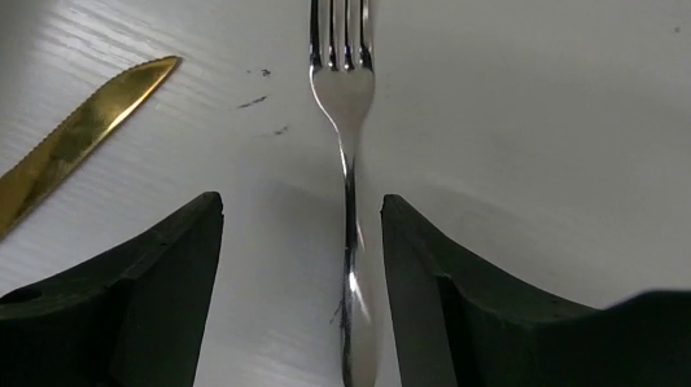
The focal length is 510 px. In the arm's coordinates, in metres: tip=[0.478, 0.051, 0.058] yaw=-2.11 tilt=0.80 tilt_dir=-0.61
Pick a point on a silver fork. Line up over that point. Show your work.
Silver fork: pixel (341, 71)
Where the gripper would land: (296, 183)
Offset right in the picture ≈ 0.016 m
Offset up in the picture ≈ 0.041 m
Picture right, in the arm's axes = (cos(yaw), sin(yaw)) = (cos(-2.11), sin(-2.11)) = (-0.513, -0.858)
Picture up, in the arm's axes = (-sin(yaw), cos(yaw)) = (0.858, -0.513)
Move = offset right × picture right + offset up × picture up = 0.016 × (-0.513, -0.858) + 0.041 × (0.858, -0.513) = (0.027, -0.035) m
New position = tip + move = (0.478, 0.051) + (0.027, -0.035) = (0.505, 0.016) m
Length of the move = √(0.027² + (-0.035)²) = 0.044 m
Lined up before the move (within 0.02 m)? 0.044 ≥ 0.02, so no
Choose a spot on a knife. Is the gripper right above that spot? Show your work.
Knife: pixel (33, 179)
Where the gripper would land: (296, 183)
Offset right in the picture ≈ -0.093 m
Offset up in the picture ≈ 0.002 m
Picture right, in the arm's axes = (cos(yaw), sin(yaw)) = (cos(-2.11), sin(-2.11)) = (-0.513, -0.858)
Picture up, in the arm's axes = (-sin(yaw), cos(yaw)) = (0.858, -0.513)
Move = offset right × picture right + offset up × picture up = -0.093 × (-0.513, -0.858) + 0.002 × (0.858, -0.513) = (0.049, 0.079) m
New position = tip + move = (0.478, 0.051) + (0.049, 0.079) = (0.527, 0.130) m
Length of the move = √(0.049² + 0.079²) = 0.093 m
Lined up (within 0.02 m)? 0.093 ≥ 0.02, so no
